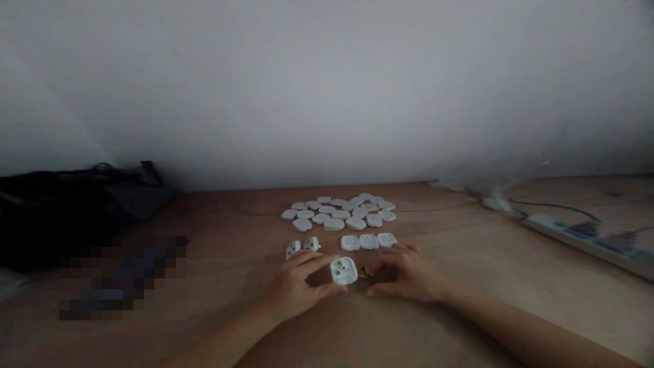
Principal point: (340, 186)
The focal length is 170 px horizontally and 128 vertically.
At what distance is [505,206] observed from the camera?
0.455m

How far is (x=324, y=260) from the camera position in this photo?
10.01 inches

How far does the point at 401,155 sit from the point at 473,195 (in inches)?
11.42

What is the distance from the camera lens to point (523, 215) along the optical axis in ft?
1.438

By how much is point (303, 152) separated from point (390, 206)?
1.176 ft

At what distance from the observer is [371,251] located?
0.339 metres

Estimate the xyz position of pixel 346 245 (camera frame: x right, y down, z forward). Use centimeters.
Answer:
(1.2, 16.7, 35.6)

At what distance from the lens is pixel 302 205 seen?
514 mm

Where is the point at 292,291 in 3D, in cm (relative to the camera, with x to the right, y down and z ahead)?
(-6.4, 18.7, 22.3)

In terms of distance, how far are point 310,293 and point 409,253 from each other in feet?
0.541

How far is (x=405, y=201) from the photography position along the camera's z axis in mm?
533

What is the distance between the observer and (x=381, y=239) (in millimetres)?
369

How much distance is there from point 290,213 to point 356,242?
21.8 centimetres

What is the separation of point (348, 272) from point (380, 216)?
224 mm

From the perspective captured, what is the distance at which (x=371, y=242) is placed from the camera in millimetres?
361

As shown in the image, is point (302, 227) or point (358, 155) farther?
point (358, 155)

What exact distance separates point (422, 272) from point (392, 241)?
128mm

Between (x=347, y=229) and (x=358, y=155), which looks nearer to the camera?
(x=347, y=229)

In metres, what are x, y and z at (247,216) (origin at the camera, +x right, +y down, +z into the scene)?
(-0.266, 0.113, 0.477)

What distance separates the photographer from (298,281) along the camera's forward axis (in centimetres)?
22.3
